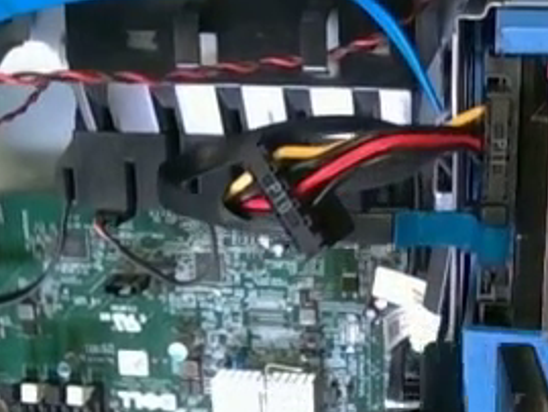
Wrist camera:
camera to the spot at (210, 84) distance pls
Maybe 235 mm.
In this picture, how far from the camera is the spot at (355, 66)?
Roughly 228 mm from the viewpoint.
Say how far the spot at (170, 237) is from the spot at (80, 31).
Best guess: 126 mm.
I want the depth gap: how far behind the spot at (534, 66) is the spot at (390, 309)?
Estimated 105 mm.
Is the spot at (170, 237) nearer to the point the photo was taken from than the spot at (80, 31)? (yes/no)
no
